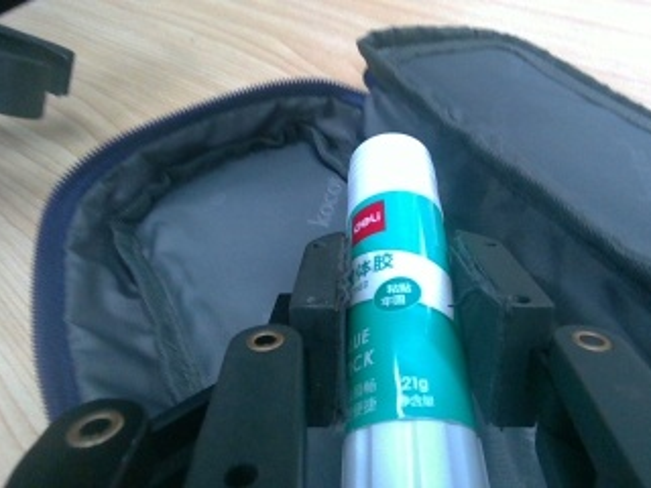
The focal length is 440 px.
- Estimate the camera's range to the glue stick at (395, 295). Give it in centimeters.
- It's roughly 8.4 cm from the lens.
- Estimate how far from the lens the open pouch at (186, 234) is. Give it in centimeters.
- 18.2 cm or so.
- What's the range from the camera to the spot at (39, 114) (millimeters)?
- Approximately 231 mm.
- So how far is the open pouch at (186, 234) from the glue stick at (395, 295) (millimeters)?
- ~120 mm
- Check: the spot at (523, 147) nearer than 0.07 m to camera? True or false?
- False.
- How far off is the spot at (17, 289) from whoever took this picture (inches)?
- Looks like 7.7 in.
